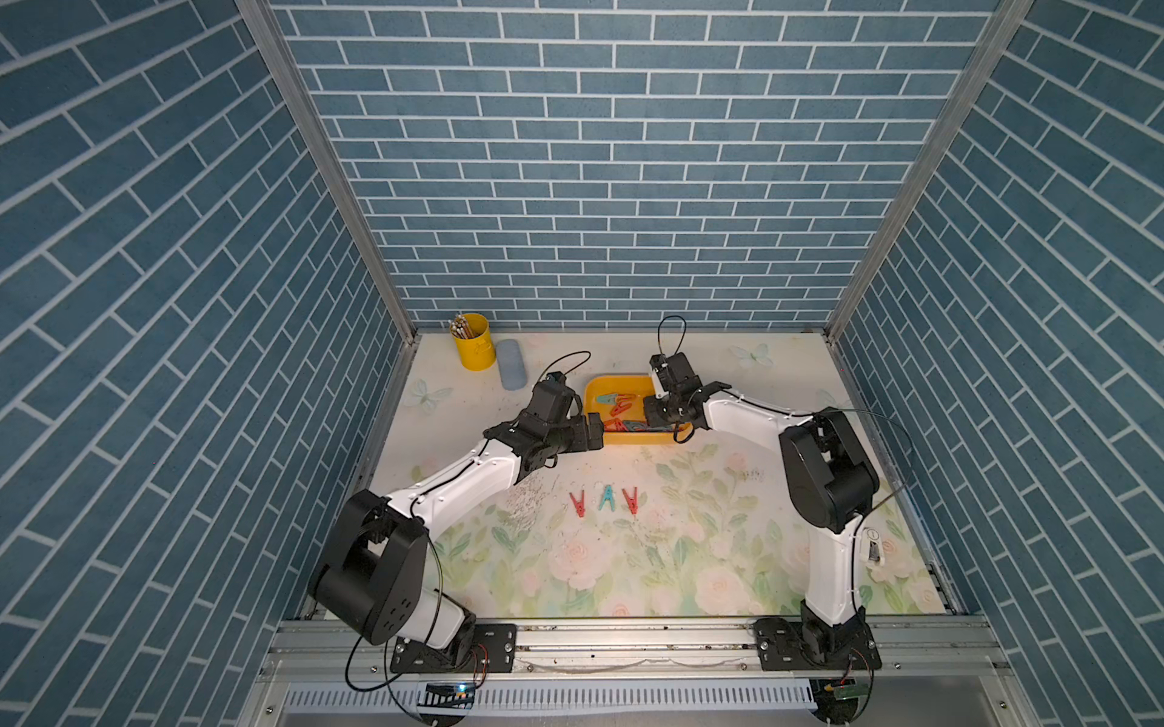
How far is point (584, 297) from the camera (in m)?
1.185
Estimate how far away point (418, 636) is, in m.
0.564
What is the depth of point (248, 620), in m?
0.705
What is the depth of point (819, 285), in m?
1.161
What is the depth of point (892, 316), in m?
1.036
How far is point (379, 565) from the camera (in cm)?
43.1
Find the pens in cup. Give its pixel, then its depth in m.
(459, 327), 1.000 m
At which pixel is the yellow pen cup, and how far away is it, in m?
(477, 352), 1.077 m
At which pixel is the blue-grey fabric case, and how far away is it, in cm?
(511, 368), 112.0 cm
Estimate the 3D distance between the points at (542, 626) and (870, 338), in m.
0.995
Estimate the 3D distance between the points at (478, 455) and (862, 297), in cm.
104.8
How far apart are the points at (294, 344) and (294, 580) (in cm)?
43.2
